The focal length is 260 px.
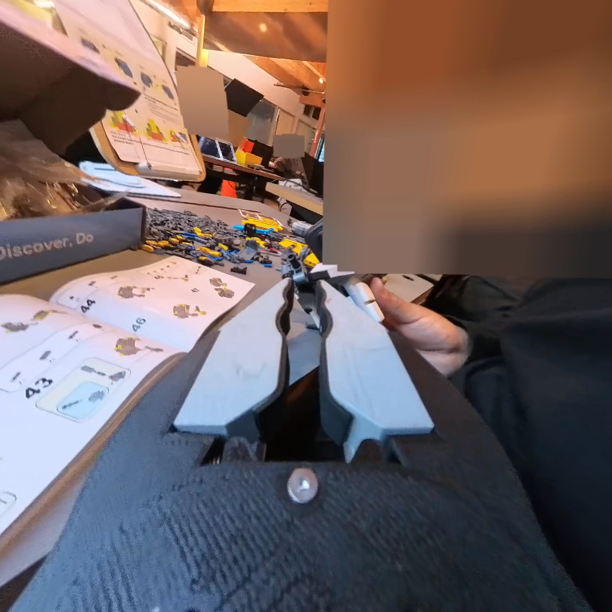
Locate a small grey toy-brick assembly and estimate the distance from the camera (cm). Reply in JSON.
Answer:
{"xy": [293, 270], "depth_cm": 15.5}

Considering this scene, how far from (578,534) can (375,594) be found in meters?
0.149

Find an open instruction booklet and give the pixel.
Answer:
[132, 331]

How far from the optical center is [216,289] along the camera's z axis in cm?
32.6

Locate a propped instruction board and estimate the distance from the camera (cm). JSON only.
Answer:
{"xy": [149, 126], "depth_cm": 55.7}

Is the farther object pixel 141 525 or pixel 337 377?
pixel 337 377

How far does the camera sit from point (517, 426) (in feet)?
0.523

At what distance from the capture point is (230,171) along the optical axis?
231.0 cm

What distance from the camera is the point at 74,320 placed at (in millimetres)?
183

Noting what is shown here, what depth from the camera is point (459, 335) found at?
0.889ft

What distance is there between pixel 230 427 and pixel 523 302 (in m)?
0.305

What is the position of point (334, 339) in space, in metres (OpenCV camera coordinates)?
(0.010, 0.012, 0.091)

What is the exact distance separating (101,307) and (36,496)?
0.492ft

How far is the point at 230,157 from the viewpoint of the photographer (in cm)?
212.7

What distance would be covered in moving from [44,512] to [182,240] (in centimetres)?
38.6

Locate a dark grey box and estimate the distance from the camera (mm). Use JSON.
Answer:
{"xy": [66, 245], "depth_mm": 261}

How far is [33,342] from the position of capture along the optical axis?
0.158 metres

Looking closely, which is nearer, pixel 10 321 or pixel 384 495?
pixel 384 495

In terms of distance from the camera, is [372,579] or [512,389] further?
[512,389]

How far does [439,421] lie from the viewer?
65 mm

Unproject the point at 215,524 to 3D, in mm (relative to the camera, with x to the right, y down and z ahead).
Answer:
(-16, 38, 45)
